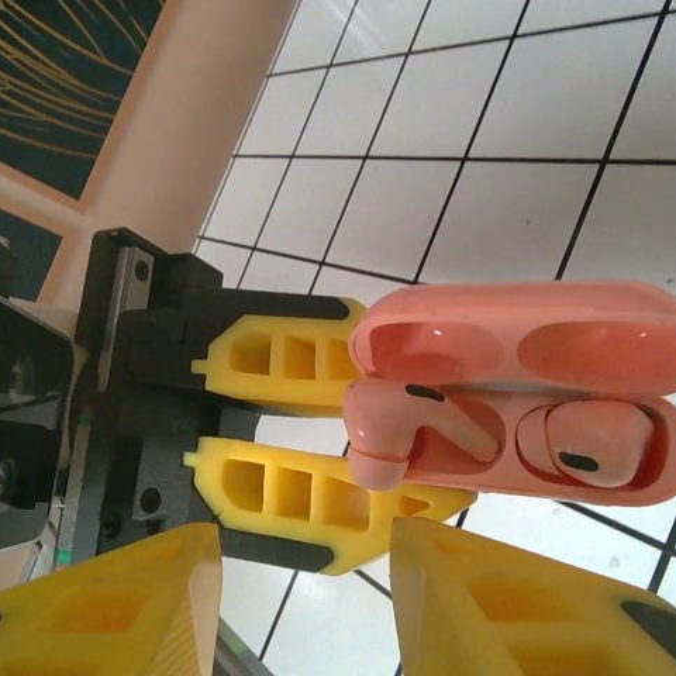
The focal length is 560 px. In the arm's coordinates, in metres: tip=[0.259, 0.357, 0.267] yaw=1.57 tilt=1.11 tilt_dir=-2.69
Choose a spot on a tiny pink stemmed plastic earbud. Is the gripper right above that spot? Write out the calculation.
Tiny pink stemmed plastic earbud: at (383, 411)
Where the gripper would land: (658, 594)
Gap right in the image ≈ 0.012 m (measured in the arm's xy plane; from this camera angle, the point appears left of the landing spot)
Gap up in the image ≈ 0.024 m
Image right, in the arm's axes = (cos(yaw), sin(yaw)) = (cos(1.57), sin(1.57)) = (0.001, 1.000)
Image up, in the arm's axes = (-sin(yaw), cos(yaw)) = (-1.000, 0.001)
Move = gap right * image right + gap up * image up = 0.012 * (0.001, 1.000) + 0.024 * (-1.000, 0.001) = (-0.024, 0.012) m
New position = tip + move = (0.259, 0.357) + (-0.024, 0.012) = (0.235, 0.369) m
Length of the move = sqrt((-0.024)^2 + 0.012^2) = 0.027 m
Lined up (within 0.02 m)? 0.027 >= 0.02, so no
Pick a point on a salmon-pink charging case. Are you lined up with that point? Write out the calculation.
Salmon-pink charging case: at (511, 351)
Where the gripper would land: (658, 594)
Gap right in the image ≈ 0.035 m (measured in the arm's xy plane; from this camera angle, the point appears left of the landing spot)
Gap up in the image ≈ 0.032 m
Image right, in the arm's axes = (cos(yaw), sin(yaw)) = (cos(1.57), sin(1.57)) = (0.001, 1.000)
Image up, in the arm's axes = (-sin(yaw), cos(yaw)) = (-1.000, 0.001)
Move = gap right * image right + gap up * image up = 0.035 * (0.001, 1.000) + 0.032 * (-1.000, 0.001) = (-0.032, 0.035) m
New position = tip + move = (0.259, 0.357) + (-0.032, 0.035) = (0.227, 0.392) m
Length of the move = sqrt((-0.032)^2 + 0.035^2) = 0.047 m
Lined up (within 0.02 m)? 0.047 >= 0.02, so no
